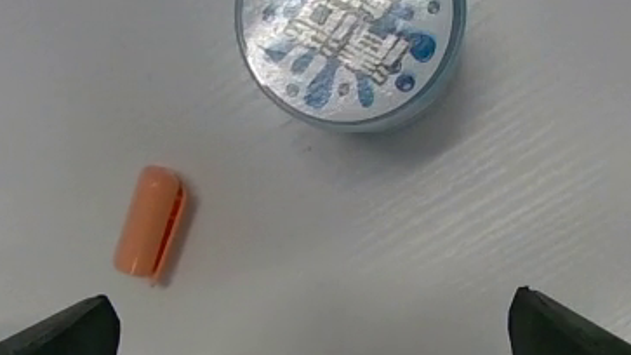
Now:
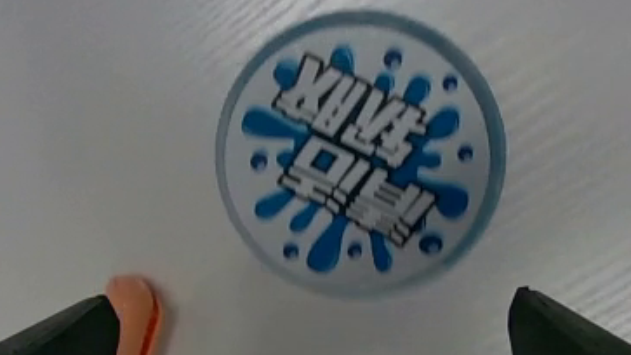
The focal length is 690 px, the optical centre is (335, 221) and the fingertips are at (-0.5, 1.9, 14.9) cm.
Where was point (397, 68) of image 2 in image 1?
out of view
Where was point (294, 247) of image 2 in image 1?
[295, 88]
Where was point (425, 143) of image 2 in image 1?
out of view
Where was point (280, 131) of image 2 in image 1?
out of view
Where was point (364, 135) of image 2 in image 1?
out of view
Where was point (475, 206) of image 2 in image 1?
[441, 51]
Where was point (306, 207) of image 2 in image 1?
[306, 53]
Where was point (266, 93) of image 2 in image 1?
out of view
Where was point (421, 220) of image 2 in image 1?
[397, 62]
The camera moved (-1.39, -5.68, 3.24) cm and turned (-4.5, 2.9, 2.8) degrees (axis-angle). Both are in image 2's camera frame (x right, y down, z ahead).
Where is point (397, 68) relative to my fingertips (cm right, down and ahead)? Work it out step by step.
In image 1: out of view, so can't triangulate
Depth ≈ 14.2 cm
Right of the camera = (x - centre x) · depth / focal length = (397 - 335) · 14.2 / 690 = 1.3 cm
Down from the camera = (y - centre y) · depth / focal length = (68 - 221) · 14.2 / 690 = -3.1 cm
From the fingertips = (right, down, depth) - fingertips = (1.3, -3.1, 14.2) - (-0.5, 1.9, 14.9) = (1.8, -5.0, -0.7) cm
Would the fingertips close on that exact spot? no
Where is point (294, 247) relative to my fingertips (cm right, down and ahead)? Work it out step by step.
In image 1: (295, 88)
Lens distortion: small
With the camera's turn undone = (295, 88) rotated by (4.5, -2.9, -2.8) degrees = (251, 33)
Disparity in y = 33 - 247 = -214 px
Pixels from centre = 33 - 221 = -188 px
Depth = (focal length · move down - pixels from centre · move ahead) / disparity = (690 · (-5.68) - (-188) · 3.24) / (-214) = (-3919.2 - (-609.12)) / (-214) = -3310.08 / (-214) = 15.5 cm
Right of the camera = (x - centre x) · depth / focal length = (294 - 335) · 15.5 / 690 = -0.9 cm
Down from the camera = (y - centre y) · depth / focal length = (247 - 221) · 15.5 / 690 = 0.6 cm
From the fingertips = (right, down, depth) - fingertips = (-0.9, 0.6, 15.5) - (-0.5, 1.9, 14.9) = (-0.4, -1.3, 0.6) cm
Would the fingertips close on that exact spot? maybe
